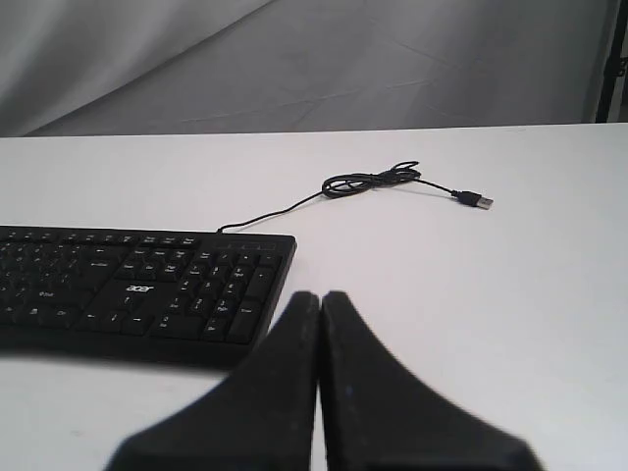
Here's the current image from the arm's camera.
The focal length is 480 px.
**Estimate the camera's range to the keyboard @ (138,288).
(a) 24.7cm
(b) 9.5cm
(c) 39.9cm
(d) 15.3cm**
c

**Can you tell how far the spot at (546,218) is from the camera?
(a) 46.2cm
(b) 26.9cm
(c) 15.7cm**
a

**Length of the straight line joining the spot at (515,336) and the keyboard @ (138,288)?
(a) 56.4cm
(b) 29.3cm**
b

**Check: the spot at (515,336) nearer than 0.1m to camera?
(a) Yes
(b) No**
b

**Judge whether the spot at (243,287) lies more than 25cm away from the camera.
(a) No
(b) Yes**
b

